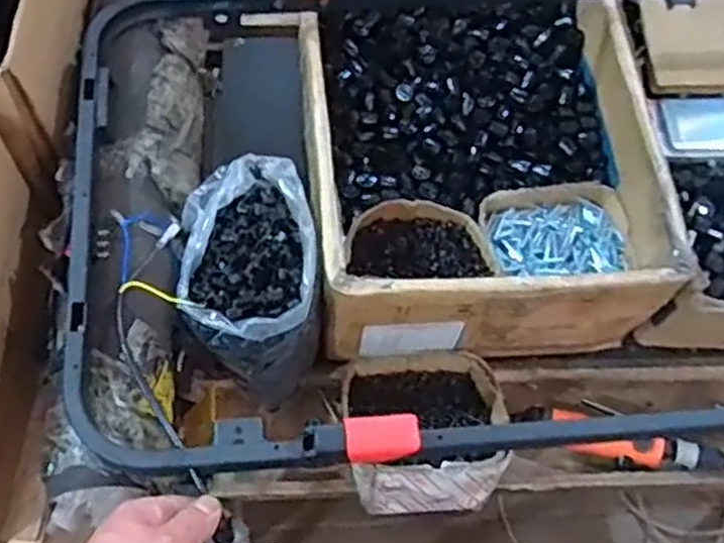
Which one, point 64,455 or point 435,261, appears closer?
point 64,455

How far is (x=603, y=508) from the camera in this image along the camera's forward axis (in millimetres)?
1500

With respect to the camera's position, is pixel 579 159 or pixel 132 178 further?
pixel 579 159

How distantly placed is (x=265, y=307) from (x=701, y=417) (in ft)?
1.21

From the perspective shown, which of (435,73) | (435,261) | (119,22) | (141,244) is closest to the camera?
(141,244)

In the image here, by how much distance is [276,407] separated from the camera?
2.769 ft

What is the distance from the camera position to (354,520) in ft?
4.71

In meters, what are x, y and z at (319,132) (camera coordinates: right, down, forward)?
(-0.043, -0.139, 0.780)

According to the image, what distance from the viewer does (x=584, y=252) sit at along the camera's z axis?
87.8 cm

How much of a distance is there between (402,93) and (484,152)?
0.12 m

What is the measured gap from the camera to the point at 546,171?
0.94 metres

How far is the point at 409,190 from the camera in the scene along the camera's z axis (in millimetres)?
923

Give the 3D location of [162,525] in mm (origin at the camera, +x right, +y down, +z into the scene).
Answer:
(-138, 175, 533)

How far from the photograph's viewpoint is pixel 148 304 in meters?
0.69

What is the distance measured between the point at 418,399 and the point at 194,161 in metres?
0.34

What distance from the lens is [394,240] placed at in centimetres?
87.6

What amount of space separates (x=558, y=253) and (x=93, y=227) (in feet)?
1.63

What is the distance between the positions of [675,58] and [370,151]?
0.39m

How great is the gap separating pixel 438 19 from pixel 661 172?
0.35 m

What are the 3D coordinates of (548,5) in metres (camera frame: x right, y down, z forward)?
(0.229, -0.328, 0.982)

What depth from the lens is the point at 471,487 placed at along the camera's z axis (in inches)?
30.08

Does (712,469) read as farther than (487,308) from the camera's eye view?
Yes

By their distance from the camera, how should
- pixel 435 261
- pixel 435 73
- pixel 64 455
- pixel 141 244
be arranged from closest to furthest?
pixel 64 455
pixel 141 244
pixel 435 261
pixel 435 73
